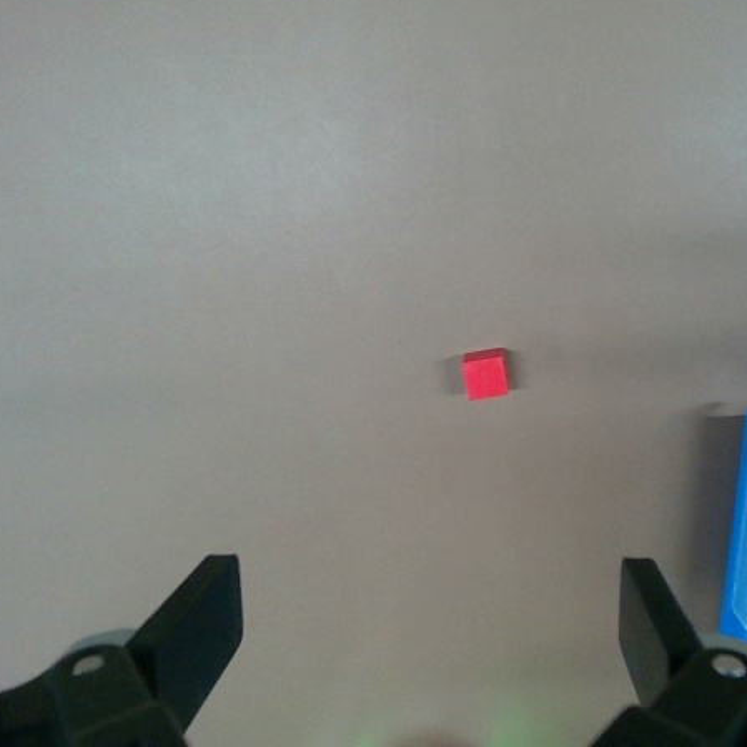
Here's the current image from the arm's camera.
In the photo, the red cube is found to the right of the gripper.
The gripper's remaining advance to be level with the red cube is 0.408 m.
